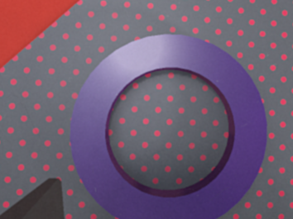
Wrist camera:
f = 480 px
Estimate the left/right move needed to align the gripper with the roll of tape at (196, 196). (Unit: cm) 1.9 cm to the left.
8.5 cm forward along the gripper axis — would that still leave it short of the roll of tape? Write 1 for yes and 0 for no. 1
